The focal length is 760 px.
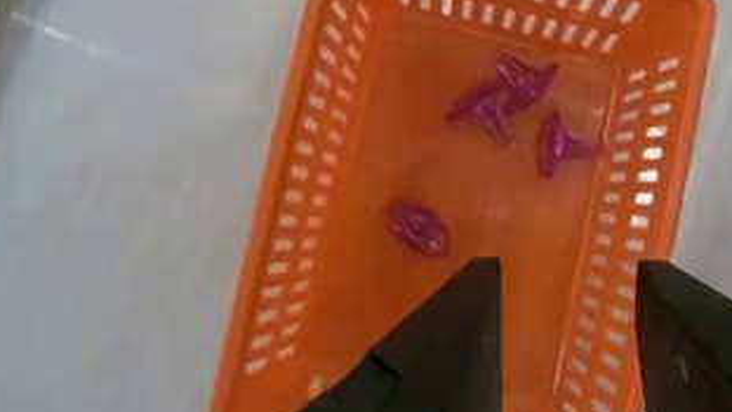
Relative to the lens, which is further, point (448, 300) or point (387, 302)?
point (387, 302)

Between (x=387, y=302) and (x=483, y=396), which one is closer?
(x=483, y=396)

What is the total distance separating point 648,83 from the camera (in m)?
0.230

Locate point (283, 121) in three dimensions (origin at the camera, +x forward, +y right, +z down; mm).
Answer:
(211, -21, -23)

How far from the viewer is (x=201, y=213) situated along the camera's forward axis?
0.899ft

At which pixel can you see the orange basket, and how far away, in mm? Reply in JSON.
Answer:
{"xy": [309, 201], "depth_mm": 243}

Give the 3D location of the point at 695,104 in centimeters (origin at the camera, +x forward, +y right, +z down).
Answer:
(20.1, 9.2, -2.8)

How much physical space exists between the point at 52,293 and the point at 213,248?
0.054 metres

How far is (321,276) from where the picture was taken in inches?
10.35

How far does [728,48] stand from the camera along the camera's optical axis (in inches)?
10.06

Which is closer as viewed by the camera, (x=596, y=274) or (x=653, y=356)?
(x=653, y=356)

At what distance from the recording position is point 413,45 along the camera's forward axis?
0.859ft

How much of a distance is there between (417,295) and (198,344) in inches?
2.97

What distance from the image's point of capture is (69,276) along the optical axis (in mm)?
278

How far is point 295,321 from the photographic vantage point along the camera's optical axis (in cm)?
25.4

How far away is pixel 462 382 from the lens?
0.070m

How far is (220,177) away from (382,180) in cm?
5.6

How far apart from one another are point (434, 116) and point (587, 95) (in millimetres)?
54
